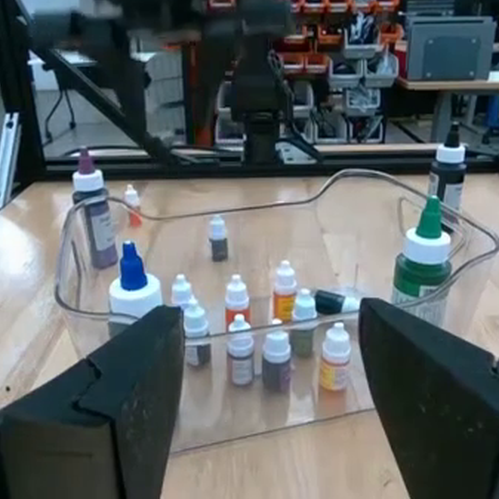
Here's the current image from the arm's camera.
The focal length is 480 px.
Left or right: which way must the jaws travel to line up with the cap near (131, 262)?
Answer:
left
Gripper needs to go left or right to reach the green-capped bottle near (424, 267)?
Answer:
right
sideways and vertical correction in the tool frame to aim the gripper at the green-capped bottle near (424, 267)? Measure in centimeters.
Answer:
10.9 to the right and 6.7 down
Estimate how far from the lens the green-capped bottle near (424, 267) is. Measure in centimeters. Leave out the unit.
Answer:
29.4
